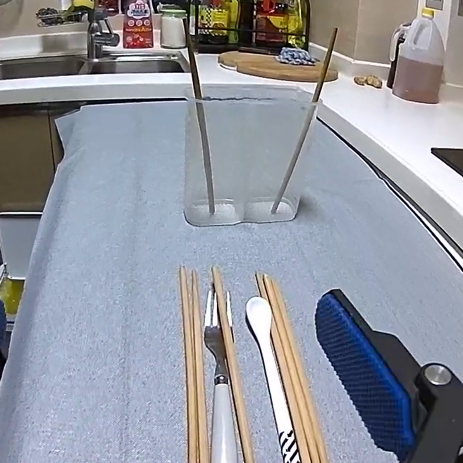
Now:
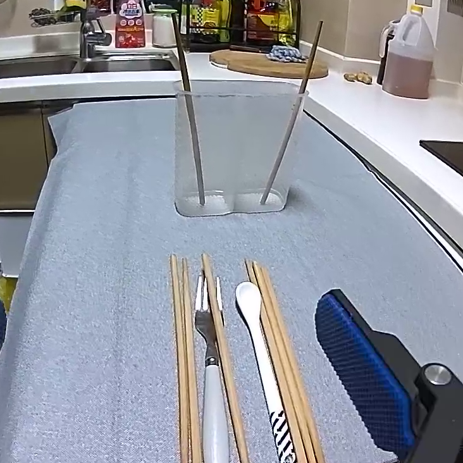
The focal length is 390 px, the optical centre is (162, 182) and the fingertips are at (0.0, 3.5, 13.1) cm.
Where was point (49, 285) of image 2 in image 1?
[54, 297]
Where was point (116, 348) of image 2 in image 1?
[123, 364]
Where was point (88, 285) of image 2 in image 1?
[95, 298]
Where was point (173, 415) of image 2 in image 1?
[181, 434]
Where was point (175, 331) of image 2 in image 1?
[184, 347]
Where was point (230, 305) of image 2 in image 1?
[240, 321]
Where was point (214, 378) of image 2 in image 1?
[224, 397]
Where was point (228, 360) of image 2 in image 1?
[237, 378]
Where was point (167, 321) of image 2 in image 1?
[175, 337]
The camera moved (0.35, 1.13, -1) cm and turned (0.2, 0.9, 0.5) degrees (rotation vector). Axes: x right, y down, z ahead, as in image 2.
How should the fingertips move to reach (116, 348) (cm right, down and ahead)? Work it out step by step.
Same point in image 1: (123, 364)
Lens distortion: too large to triangulate
Estimated depth ≈ 28.8 cm
Right of the camera ≈ -3.7 cm
Down from the camera ≈ 13.2 cm
From the fingertips = (right, down, depth) − fingertips = (-3.7, 13.2, 28.8) − (0.0, 3.5, 13.1) = (-3.7, 9.7, 15.7) cm
Would the fingertips close on that exact spot? no
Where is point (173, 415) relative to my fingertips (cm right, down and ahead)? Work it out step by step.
Same point in image 1: (181, 434)
Lens distortion: too large to triangulate
Estimated depth ≈ 23.7 cm
Right of the camera ≈ 0.8 cm
Down from the camera ≈ 16.2 cm
From the fingertips = (right, down, depth) − fingertips = (0.8, 16.2, 23.7) − (0.0, 3.5, 13.1) = (0.8, 12.7, 10.6) cm
Would the fingertips close on that exact spot? no
